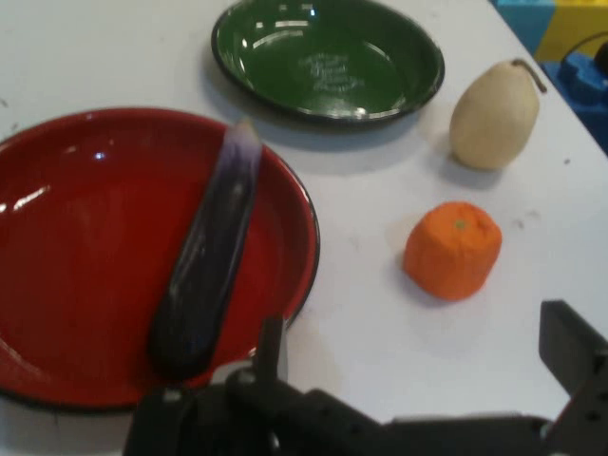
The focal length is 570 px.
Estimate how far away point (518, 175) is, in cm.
50.9
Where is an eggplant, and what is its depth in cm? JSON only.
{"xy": [191, 311], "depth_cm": 32.8}
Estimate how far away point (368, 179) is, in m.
0.481
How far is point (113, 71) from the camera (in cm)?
53.1
